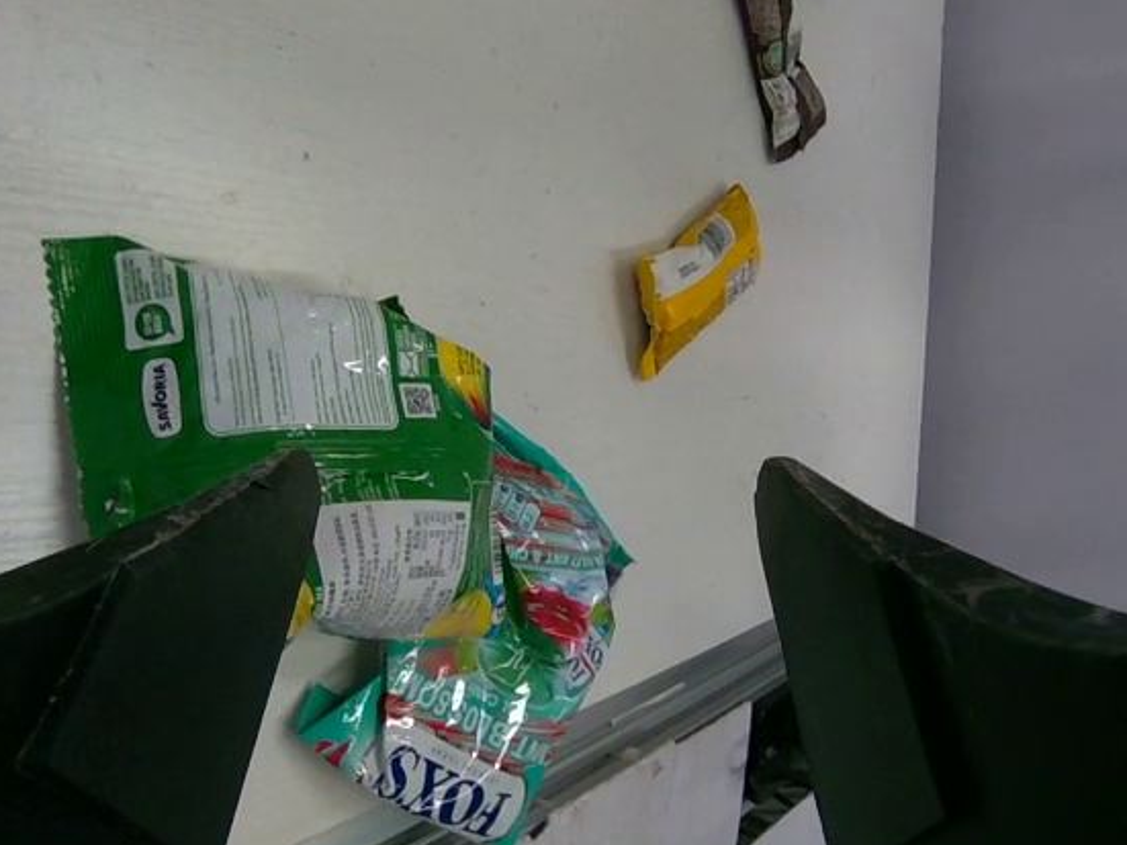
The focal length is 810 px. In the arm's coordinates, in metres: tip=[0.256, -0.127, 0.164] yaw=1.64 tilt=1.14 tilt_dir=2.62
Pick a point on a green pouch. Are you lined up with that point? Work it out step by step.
Green pouch: pixel (271, 393)
Where the gripper would land if lowered vertically: (236, 435)
Offset right in the image ~ 0.010 m
Offset up in the image ~ 0.011 m
Image right, in the arm's axes = (cos(yaw), sin(yaw)) = (cos(1.64), sin(1.64)) = (-0.069, 0.998)
Image up, in the arm's axes = (-sin(yaw), cos(yaw)) = (-0.998, -0.069)
Move = offset right * image right + offset up * image up = 0.010 * (-0.069, 0.998) + 0.011 * (-0.998, -0.069) = (-0.012, 0.009) m
Goal = tip + move = (0.256, -0.127) + (-0.012, 0.009) = (0.244, -0.118) m
Length of the move = sqrt((-0.012)**2 + 0.009**2) = 0.015 m
Lined up (within 0.02 m)? 0.015 < 0.02, so yes
